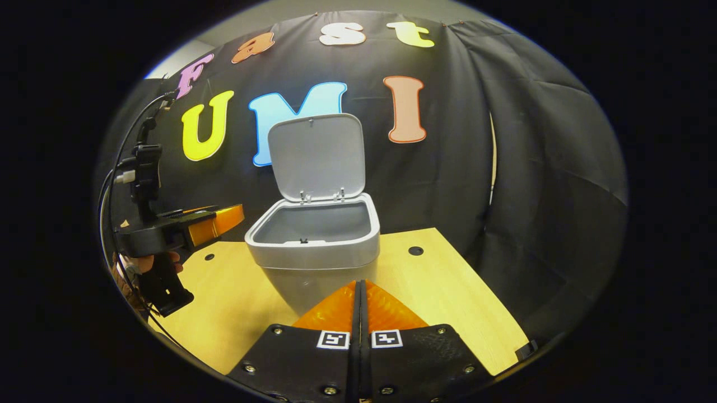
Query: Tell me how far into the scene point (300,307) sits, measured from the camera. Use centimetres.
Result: 27.2 centimetres.
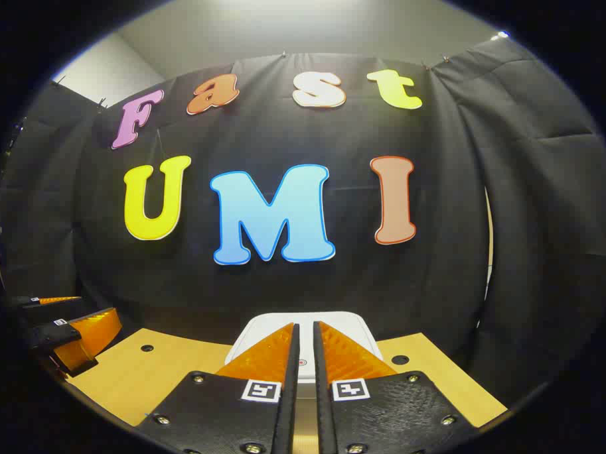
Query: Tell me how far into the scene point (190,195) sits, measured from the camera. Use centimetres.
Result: 56.8 centimetres.
